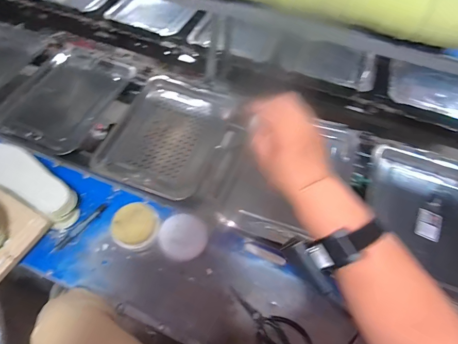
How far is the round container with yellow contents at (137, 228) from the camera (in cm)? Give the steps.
Opposite edges: (110, 225), (159, 225)
Real size across the line of sight ≈ 10.7 cm
Size in the image = 159 - 110 = 49 px
Focal length ≈ 310 px
Distance = focal length · real size / size in the image = 310 · 10.7 / 49 = 67.7 cm
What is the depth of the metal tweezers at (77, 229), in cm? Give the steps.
Opposite edges: (54, 249), (106, 203)
Real size across the line of sight ≈ 15.8 cm
Size in the image = √((106 - 54)² + (249 - 203)²) = 69 px
Distance = focal length · real size / size in the image = 310 · 15.8 / 69 = 71.0 cm
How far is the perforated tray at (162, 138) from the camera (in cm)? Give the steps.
Opposite edges: (189, 83), (139, 190)
Real size across the line of sight ≈ 30.5 cm
Size in the image = √((189 - 139)² + (190 - 83)²) = 118 px
Distance = focal length · real size / size in the image = 310 · 30.5 / 118 = 80.1 cm
